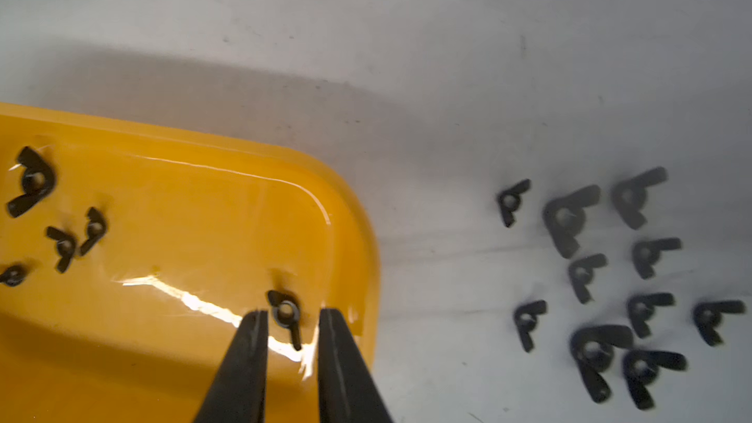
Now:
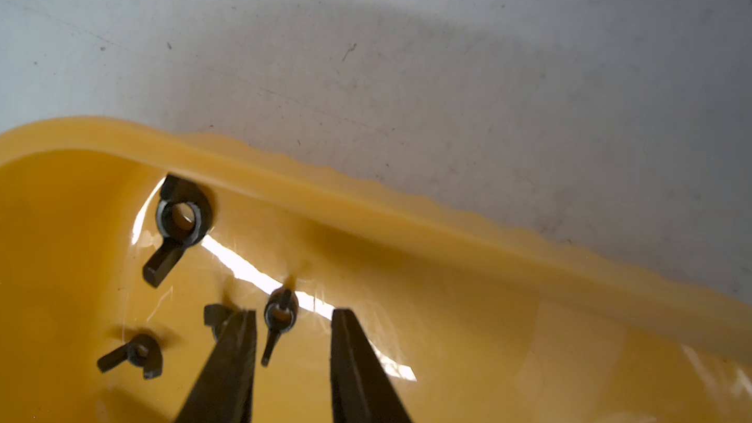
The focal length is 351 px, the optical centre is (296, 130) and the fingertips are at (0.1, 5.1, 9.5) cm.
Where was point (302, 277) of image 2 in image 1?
[109, 207]
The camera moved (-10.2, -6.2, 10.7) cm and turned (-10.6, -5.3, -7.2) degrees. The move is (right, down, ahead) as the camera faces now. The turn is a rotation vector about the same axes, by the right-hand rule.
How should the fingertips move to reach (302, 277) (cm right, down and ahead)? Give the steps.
Same point in image 1: (109, 207)
Lens distortion: small
Corrected for the turn = (109, 207) rotated by (10.6, 5.3, 7.2) degrees = (148, 119)
Parallax in y = 119 - 277 = -158 px
Pixels from centre = 119 - 130 = -11 px
Depth = (focal length · move down - pixels from centre · move ahead) / parallax = (351 · (-6.2) - (-11) · 10.7) / (-158) = (-2176.2 - (-117.7)) / (-158) = -2058.5 / (-158) = 13.0 cm
Right of the camera ≈ 0.2 cm
Down from the camera ≈ 5.1 cm
Offset = (right, down, depth) - fingertips = (0.2, 5.1, 13.0) - (0.1, 5.1, 9.5) = (0.1, 0.0, 3.5) cm
If I closed now, would that point be between the fingertips? no
